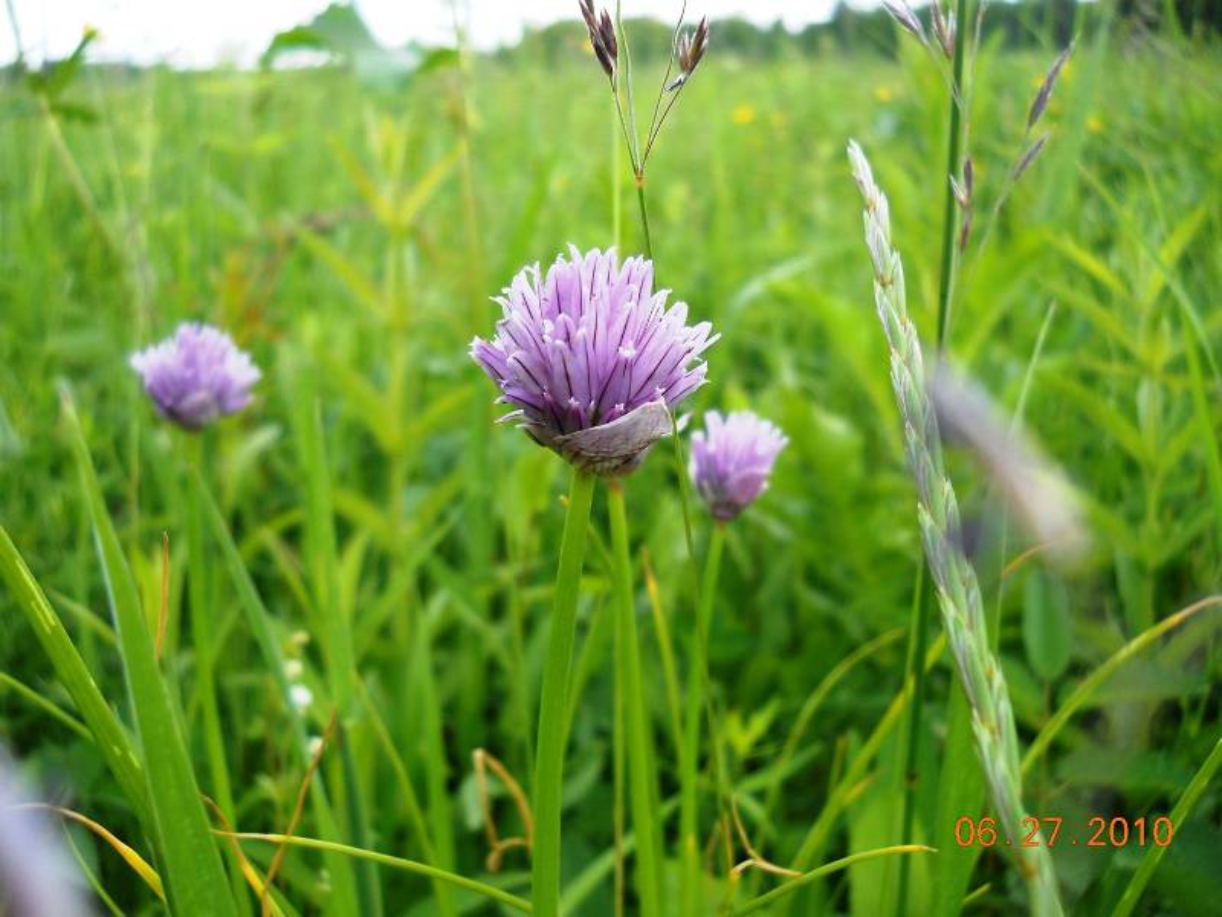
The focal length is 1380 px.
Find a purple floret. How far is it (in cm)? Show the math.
Location: (593, 358)
Endpoints: (507, 288), (669, 425)
Size in the image = √((669 - 507)² + (425 - 288)²) = 212 px
Physical size ≈ 2.9 cm
Distance from the camera = focal length × physical size / size in the image = 1380 × 2.9 / 212 = 18.9 cm
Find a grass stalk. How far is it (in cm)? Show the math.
Location: (643, 216)
Endpoints: (639, 173), (651, 260)
Size in the image = √((651 - 639)² + (260 - 173)²) = 88 px
Physical size ≈ 1.3 cm
Distance from the camera = focal length × physical size / size in the image = 1380 × 1.3 / 88 = 20.4 cm
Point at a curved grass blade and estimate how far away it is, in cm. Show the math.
Location: (113, 844)
Endpoints: (34, 803), (164, 887)
Size in the image = √((164 - 34)² + (887 - 803)²) = 155 px
Physical size ≈ 2.4 cm
Distance from the camera = focal length × physical size / size in the image = 1380 × 2.4 / 155 = 21.4 cm
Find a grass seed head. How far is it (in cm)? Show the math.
Location: (1048, 87)
Endpoints: (1027, 129), (1071, 42)
Size in the image = √((1071 - 1027)² + (129 - 42)²) = 97 px
Physical size ≈ 1.5 cm
Distance from the camera = focal length × physical size / size in the image = 1380 × 1.5 / 97 = 21.3 cm
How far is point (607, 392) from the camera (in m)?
0.191
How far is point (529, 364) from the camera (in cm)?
19.0
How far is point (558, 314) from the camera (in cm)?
19.4
